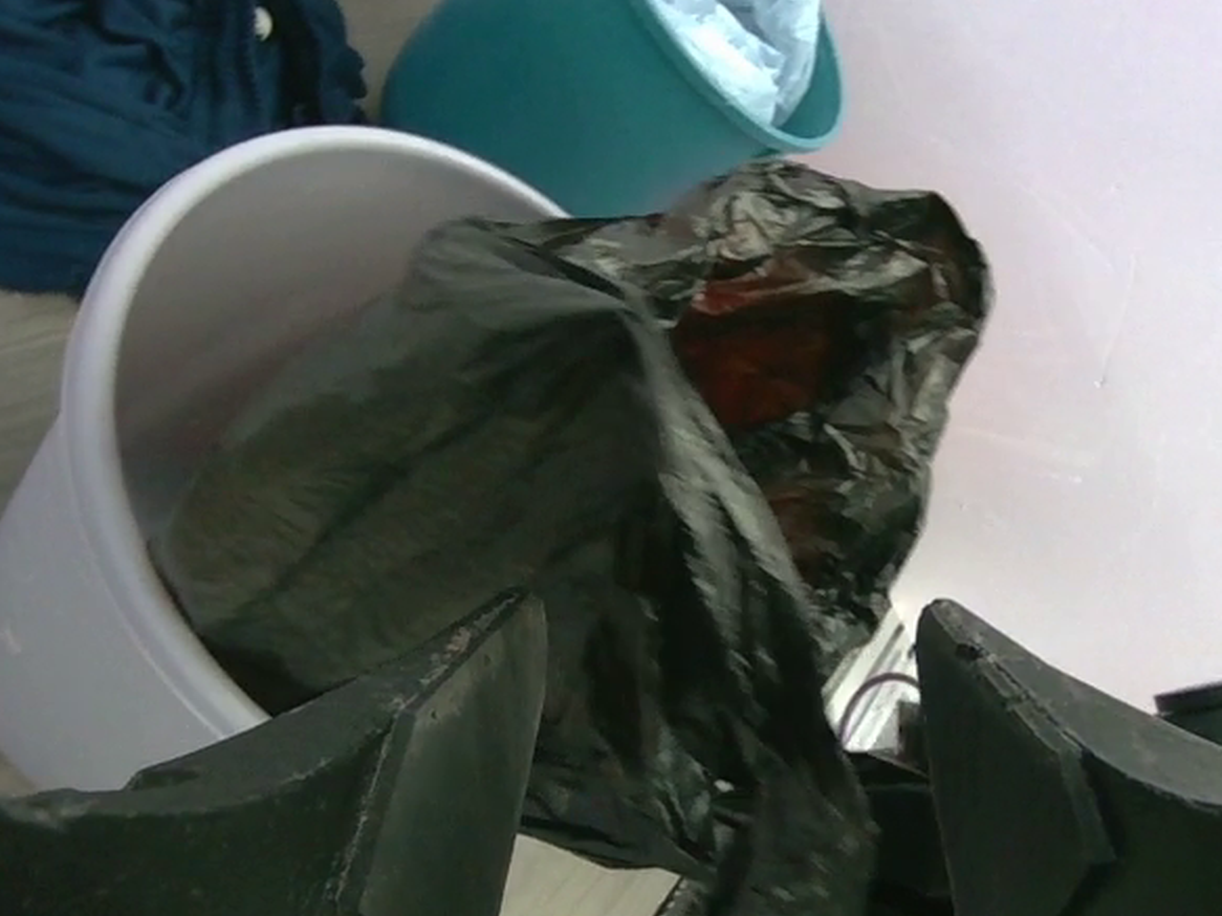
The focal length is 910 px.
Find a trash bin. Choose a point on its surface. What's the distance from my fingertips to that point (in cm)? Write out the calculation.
Where the fingertips would meet: pixel (726, 604), depth: about 14.9 cm
Trash bin: pixel (548, 76), depth: about 53.0 cm
Forward = object depth - fingertip depth = 53.0 - 14.9 = 38.1 cm
Right of the fingertips: about -11.1 cm
Down from the fingertips: about -26.4 cm
Distance = sqrt(forward^2 + right^2 + down^2) = sqrt(38.1^2 + (-11.1)^2 + (-26.4)^2) = 47.7 cm
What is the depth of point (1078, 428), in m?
0.835
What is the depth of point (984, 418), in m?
0.875
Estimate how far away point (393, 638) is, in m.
0.239
